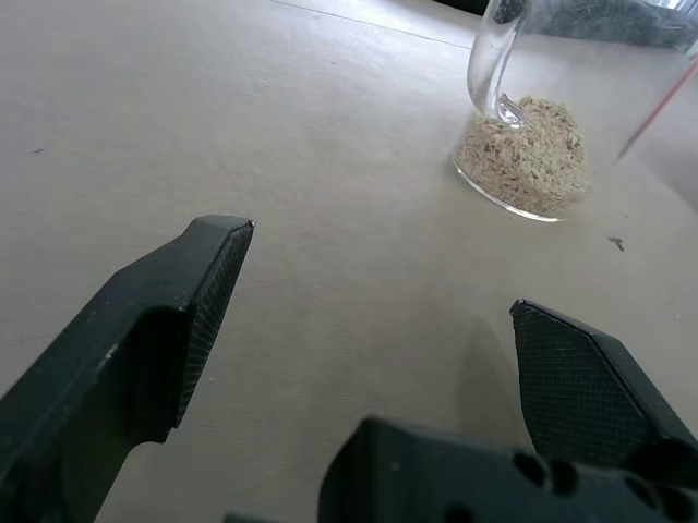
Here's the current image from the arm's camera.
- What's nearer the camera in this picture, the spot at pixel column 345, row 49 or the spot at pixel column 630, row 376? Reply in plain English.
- The nearer to the camera, of the spot at pixel column 345, row 49 and the spot at pixel column 630, row 376, is the spot at pixel column 630, row 376.
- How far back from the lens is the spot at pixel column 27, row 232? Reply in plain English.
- Looking through the camera, the spot at pixel column 27, row 232 is about 105 mm away.
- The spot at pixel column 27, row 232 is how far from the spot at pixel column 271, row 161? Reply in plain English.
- The 3D distance between the spot at pixel column 271, row 161 and the spot at pixel column 27, row 232 comes to 73 mm.
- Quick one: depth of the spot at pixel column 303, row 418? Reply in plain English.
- The spot at pixel column 303, row 418 is at a depth of 90 mm.
